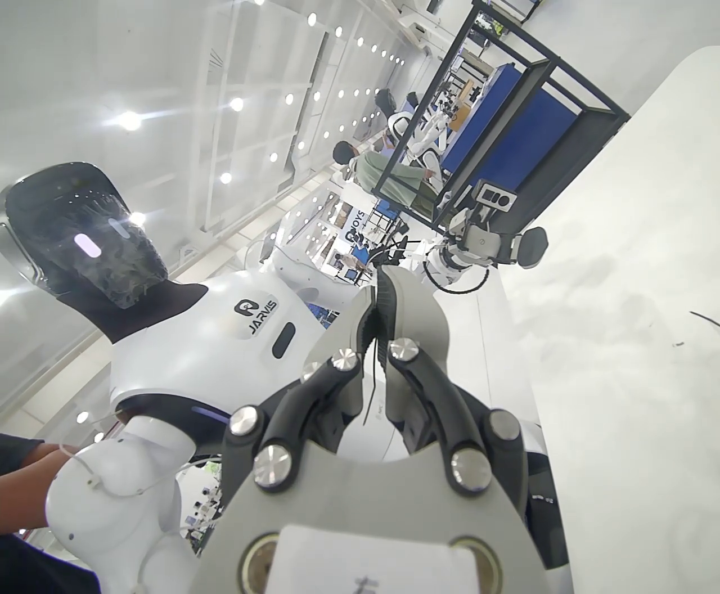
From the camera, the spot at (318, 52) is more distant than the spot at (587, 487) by 458.0 cm.
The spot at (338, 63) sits 520.9 cm from the camera.
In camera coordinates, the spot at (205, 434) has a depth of 36.2 cm.
